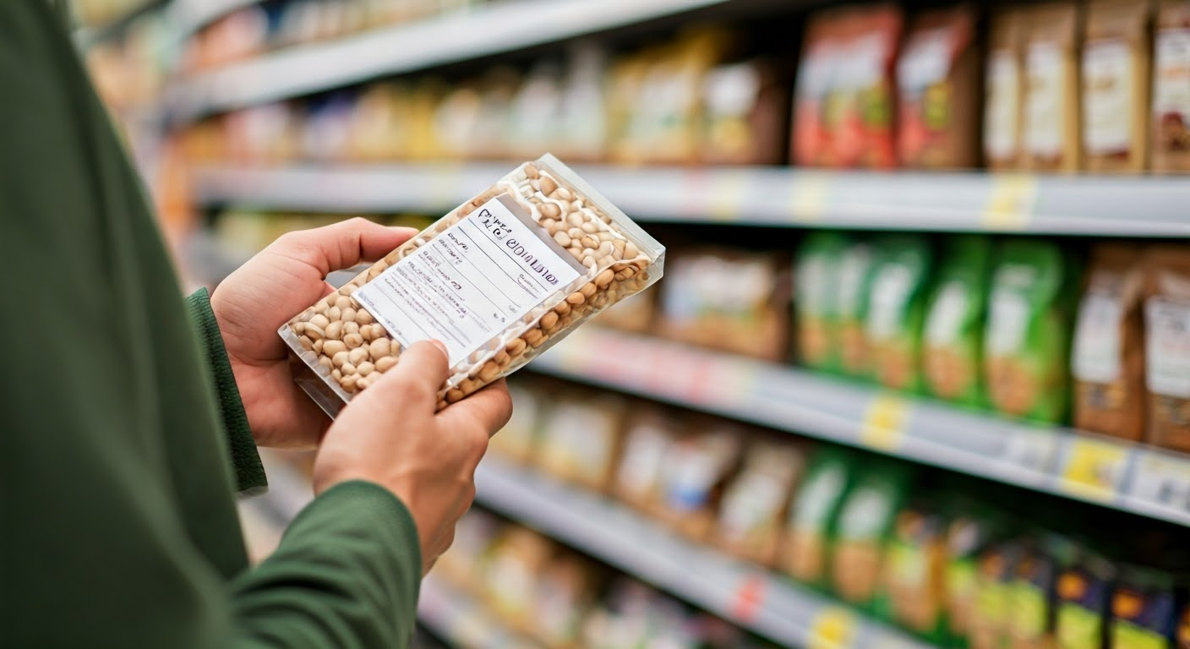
<question>I want to know how far the dark green sleeve cuff at (226,395) is from the camera.
[1] 52.0 cm [2] 79.0 cm [3] 120.0 cm [4] 34.2 cm</question>
<answer>[1] 52.0 cm</answer>
<question>Work out which of the point at (317,548) and the clear plastic package at (478,287) is closer to the camera.
[1] the clear plastic package at (478,287) [2] the point at (317,548)</question>
<answer>[2] the point at (317,548)</answer>
<question>Give the 3D distance separating the clear plastic package at (478,287) and the dark green sleeve cuff at (226,395).
[1] 2.8 cm [2] 5.9 cm [3] 25.7 cm [4] 12.3 cm</question>
<answer>[4] 12.3 cm</answer>
<question>the depth at the white product label at (469,281)?
[1] 51.4 cm [2] 98.4 cm [3] 26.8 cm [4] 188.5 cm</question>
<answer>[1] 51.4 cm</answer>
<question>If you measured from the camera, would the point at (466,368) or the point at (1108,373) be closer?
[1] the point at (1108,373) [2] the point at (466,368)</question>
<answer>[2] the point at (466,368)</answer>
